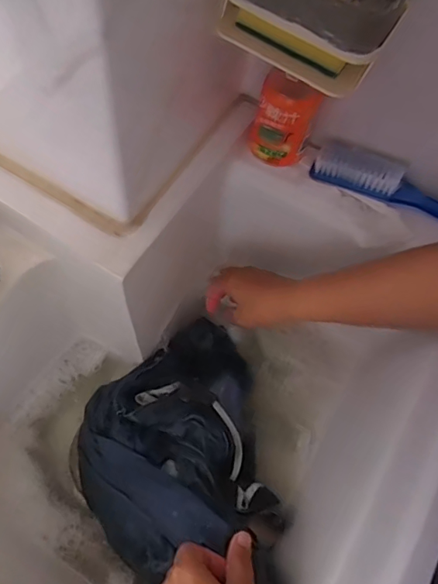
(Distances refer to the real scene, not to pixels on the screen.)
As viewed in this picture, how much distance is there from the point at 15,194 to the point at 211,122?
0.791ft

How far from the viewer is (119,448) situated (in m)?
0.53

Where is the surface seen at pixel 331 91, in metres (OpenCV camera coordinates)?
(0.089, -0.167, 0.389)

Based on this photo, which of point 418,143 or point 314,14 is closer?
point 314,14

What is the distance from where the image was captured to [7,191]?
0.47 m

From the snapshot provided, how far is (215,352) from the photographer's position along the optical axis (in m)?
0.62

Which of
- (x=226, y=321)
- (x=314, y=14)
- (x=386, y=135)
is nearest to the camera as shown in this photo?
(x=314, y=14)

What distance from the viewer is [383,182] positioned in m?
0.50

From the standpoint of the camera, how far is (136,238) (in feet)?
1.50

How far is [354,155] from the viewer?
0.51m

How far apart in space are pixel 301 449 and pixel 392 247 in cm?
25.6

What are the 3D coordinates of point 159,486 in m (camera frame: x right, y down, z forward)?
(-0.068, 0.199, 0.509)

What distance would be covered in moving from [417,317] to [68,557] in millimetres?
424

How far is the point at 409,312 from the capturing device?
436mm

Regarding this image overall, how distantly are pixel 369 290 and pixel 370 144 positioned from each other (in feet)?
0.56

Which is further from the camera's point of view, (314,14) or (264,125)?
(264,125)

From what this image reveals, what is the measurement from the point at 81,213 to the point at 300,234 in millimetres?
250

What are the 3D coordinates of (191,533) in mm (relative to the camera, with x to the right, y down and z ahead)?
(-31, 222, 465)

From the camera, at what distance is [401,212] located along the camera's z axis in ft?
1.68

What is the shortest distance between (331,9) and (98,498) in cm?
51.4

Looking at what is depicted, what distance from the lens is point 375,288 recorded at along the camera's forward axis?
1.450 ft

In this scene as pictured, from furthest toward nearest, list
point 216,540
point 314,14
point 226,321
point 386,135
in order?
1. point 226,321
2. point 386,135
3. point 216,540
4. point 314,14

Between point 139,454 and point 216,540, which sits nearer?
point 216,540
